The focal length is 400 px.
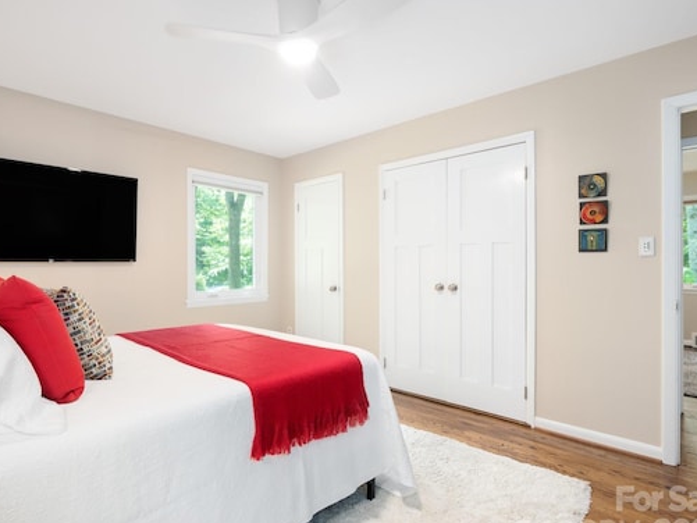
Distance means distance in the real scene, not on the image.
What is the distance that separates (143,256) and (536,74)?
11.1ft

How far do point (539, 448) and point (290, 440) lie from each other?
189 centimetres

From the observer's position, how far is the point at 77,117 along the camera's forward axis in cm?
308

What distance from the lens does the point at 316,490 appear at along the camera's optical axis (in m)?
1.66

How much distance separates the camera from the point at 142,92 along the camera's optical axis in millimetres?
2898

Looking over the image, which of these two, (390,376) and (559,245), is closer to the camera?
(559,245)

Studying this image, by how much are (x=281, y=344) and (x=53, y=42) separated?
7.13 feet

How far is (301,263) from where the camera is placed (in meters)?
4.58

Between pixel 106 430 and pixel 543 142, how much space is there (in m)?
3.10

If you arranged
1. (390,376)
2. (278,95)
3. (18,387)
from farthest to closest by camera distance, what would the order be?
(390,376) → (278,95) → (18,387)

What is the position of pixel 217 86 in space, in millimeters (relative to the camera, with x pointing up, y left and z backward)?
(1252, 950, -2865)

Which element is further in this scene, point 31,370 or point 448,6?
point 448,6

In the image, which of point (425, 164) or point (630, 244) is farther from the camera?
point (425, 164)

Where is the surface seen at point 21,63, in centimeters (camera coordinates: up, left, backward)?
(125, 207, -241)

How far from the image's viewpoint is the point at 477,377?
129 inches

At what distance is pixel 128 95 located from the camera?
9.62ft

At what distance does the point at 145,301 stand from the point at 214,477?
262 cm

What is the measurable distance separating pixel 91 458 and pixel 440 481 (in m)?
1.74

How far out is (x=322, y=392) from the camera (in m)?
1.68

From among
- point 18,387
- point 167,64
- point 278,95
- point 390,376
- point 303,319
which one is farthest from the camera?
point 303,319

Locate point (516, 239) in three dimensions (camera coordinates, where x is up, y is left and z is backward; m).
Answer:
(0.15, -1.22, -3.10)

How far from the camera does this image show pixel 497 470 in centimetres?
230

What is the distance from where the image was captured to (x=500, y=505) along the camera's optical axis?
6.45 feet
